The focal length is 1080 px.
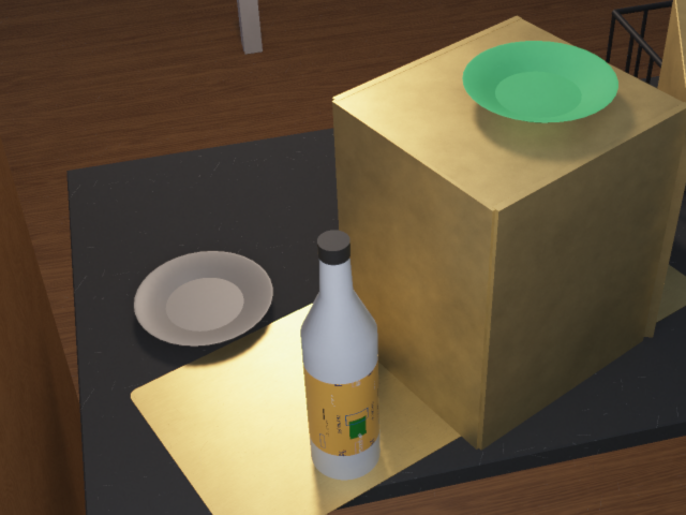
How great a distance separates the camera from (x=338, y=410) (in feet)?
3.529

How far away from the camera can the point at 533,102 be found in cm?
107.9

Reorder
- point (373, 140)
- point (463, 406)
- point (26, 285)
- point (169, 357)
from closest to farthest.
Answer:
point (373, 140) < point (463, 406) < point (169, 357) < point (26, 285)

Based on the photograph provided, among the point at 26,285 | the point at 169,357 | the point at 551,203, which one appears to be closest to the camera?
the point at 551,203

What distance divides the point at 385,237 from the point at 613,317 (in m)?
0.282

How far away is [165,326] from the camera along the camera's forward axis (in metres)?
1.321

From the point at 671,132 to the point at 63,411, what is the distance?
41.61 inches

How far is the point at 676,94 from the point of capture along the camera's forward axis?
1.157 m

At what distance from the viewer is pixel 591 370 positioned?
1240 mm

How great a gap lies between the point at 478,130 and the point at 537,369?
27.6 centimetres

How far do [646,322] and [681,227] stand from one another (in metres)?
0.227

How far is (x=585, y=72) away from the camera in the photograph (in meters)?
1.103

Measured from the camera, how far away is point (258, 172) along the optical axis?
1575 millimetres

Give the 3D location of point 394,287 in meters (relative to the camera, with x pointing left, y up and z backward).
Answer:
(-0.056, -0.032, -1.164)

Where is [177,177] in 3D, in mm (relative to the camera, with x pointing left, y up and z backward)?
(242, 116, -1572)

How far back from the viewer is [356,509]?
7.092 feet

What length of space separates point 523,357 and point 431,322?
0.102 m

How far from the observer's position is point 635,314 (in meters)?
1.237

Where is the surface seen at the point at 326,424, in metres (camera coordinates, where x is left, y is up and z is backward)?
(0.017, -0.169, -1.095)

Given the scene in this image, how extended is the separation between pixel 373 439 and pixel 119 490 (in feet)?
0.910

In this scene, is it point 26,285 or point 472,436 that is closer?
point 472,436

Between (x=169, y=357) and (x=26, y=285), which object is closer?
(x=169, y=357)
